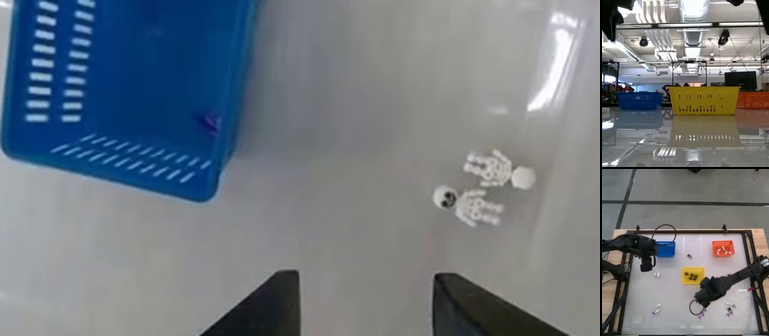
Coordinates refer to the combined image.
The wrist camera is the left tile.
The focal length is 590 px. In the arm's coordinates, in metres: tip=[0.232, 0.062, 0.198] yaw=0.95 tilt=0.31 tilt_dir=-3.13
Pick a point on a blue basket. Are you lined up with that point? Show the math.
Blue basket: at (139, 38)
Where the gripper would land: (409, 195)
Error right in the image ≈ -0.148 m
Error up in the image ≈ 0.085 m
Image right, in the arm's axes = (cos(yaw), sin(yaw)) = (cos(0.95), sin(0.95)) = (0.582, 0.813)
Image up, in the arm's axes = (-sin(yaw), cos(yaw)) = (-0.813, 0.582)
Move = error right × image right + error up × image up = -0.148 × (0.582, 0.813) + 0.085 × (-0.813, 0.582) = (-0.155, -0.071) m
Target = tip + move = (0.232, 0.062) + (-0.155, -0.071) = (0.077, -0.009) m
Distance to move = √((-0.155)² + (-0.071)²) = 0.170 m
Lined up (within 0.02 m)? 0.170 ≥ 0.02, so no
